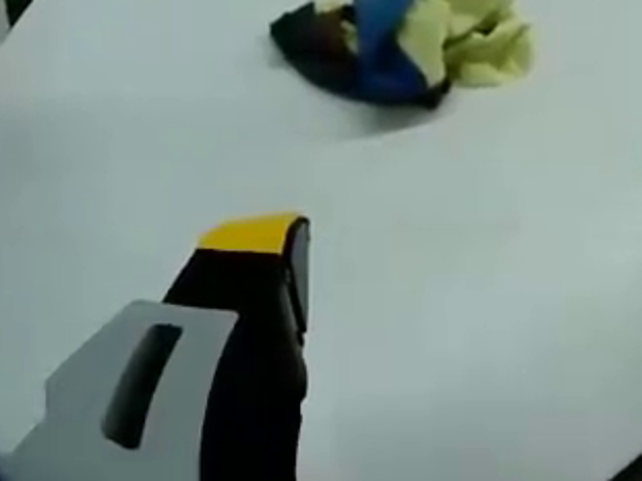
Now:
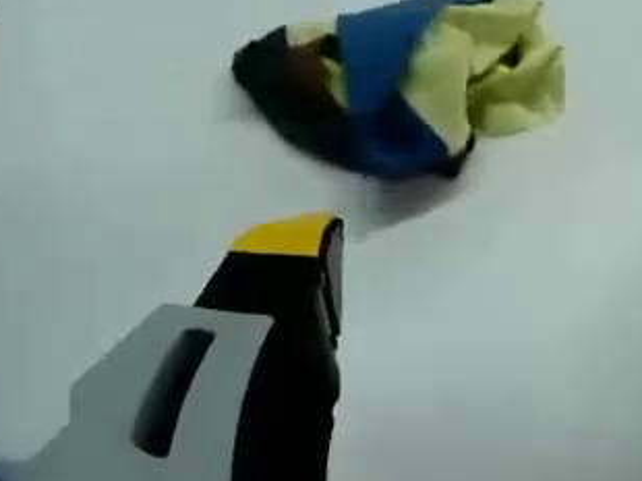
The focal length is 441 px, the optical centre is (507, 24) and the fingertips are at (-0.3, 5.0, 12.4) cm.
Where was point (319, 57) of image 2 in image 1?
[340, 20]
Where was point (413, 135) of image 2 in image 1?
[402, 69]
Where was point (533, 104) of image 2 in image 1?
[502, 66]
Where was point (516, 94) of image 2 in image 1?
[488, 57]
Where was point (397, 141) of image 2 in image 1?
[390, 72]
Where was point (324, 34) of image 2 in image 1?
[342, 4]
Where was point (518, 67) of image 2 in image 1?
[490, 35]
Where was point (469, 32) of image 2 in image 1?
[449, 2]
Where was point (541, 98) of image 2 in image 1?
[509, 62]
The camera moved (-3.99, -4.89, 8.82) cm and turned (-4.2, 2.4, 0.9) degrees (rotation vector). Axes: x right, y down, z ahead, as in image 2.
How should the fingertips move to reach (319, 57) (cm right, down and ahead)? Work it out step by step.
Match in image 1: (340, 20)
Lens distortion: large, but it has little effect on this depth
Without the rotation = (340, 20) rotated by (4.2, -2.4, -0.9) degrees = (318, -10)
Disparity in y = -10 - 57 = -67 px
Pixels from centre = -10 - 24 = -34 px
Depth = (focal length * move down - pixels from centre * move ahead) / disparity = (441 * (-4.89) - (-34) * 8.82) / (-67) = (-2156.49 - (-299.88)) / (-67) = -1856.61 / (-67) = 27.7 cm
Right of the camera ~ -12.7 cm
Down from the camera ~ 2.2 cm
Offset = (right, down, depth) - fingertips = (-12.7, 2.2, 27.7) - (-0.3, 5.0, 12.4) = (-12.4, -2.8, 15.3) cm
Would the fingertips close on that exact spot? no
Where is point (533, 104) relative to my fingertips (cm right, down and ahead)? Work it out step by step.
Match in image 1: (502, 66)
Lens distortion: small
Without the rotation = (502, 66) rotated by (4.2, -2.4, -0.9) degrees = (484, 34)
Disparity in y = 34 - 104 = -70 px
Pixels from centre = 34 - 24 = 10 px
Depth = (focal length * move down - pixels from centre * move ahead) / disparity = (441 * (-4.89) - 10 * 8.82) / (-70) = (-2156.49 - 88.2) / (-70) = -2244.69 / (-70) = 32.1 cm
Right of the camera = (x - centre x) * depth / focal length = (533 - 507) * 32.1 / 441 = 1.9 cm
Down from the camera = (y - centre y) * depth / focal length = (104 - 24) * 32.1 / 441 = 5.8 cm
Offset = (right, down, depth) - fingertips = (1.9, 5.8, 32.1) - (-0.3, 5.0, 12.4) = (2.2, 0.8, 19.7) cm
Would the fingertips close on that exact spot? no
